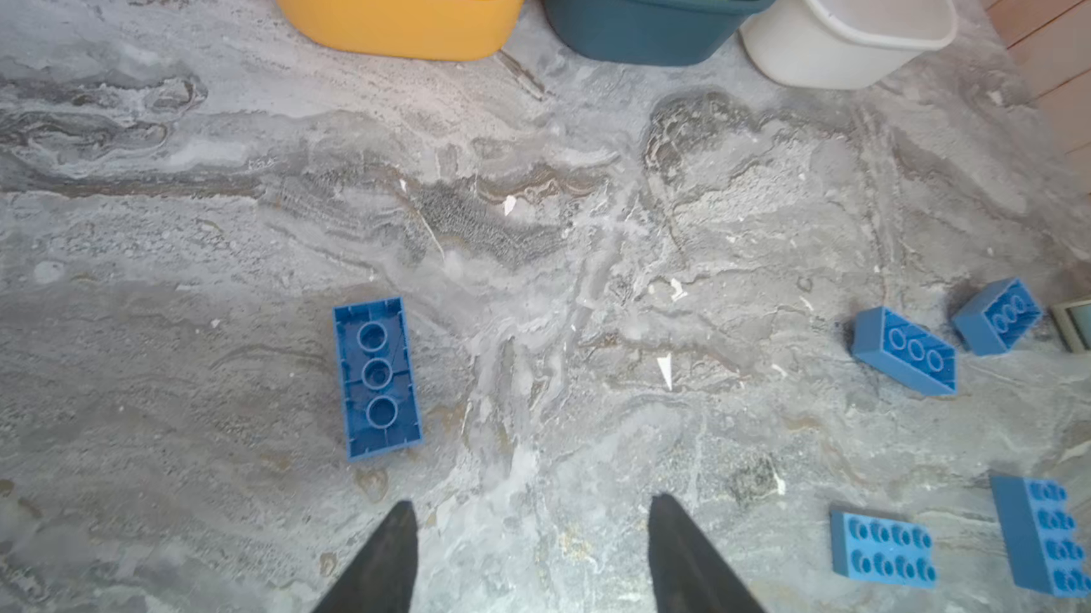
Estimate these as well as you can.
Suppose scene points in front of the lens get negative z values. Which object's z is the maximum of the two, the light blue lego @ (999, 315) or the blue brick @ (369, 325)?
the blue brick

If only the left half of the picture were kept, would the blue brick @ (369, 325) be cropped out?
no

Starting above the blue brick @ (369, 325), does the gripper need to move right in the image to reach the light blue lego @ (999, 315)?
yes

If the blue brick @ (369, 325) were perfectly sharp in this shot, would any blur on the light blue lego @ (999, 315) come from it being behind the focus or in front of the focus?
behind the focus

